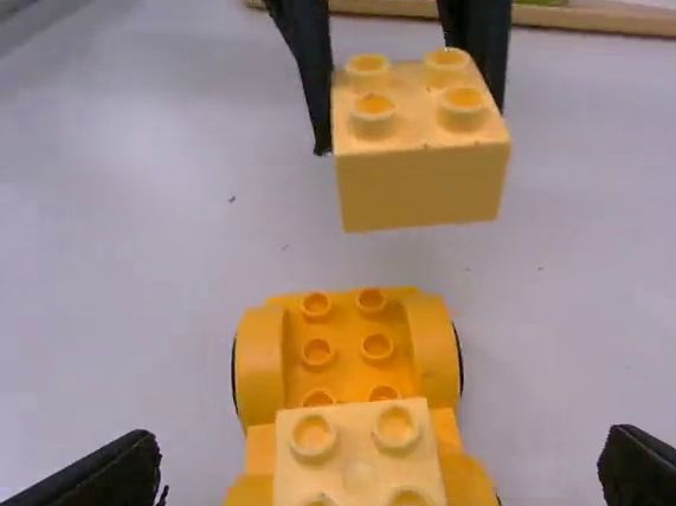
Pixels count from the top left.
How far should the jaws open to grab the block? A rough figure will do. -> 32 mm
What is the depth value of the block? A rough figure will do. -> 85 mm
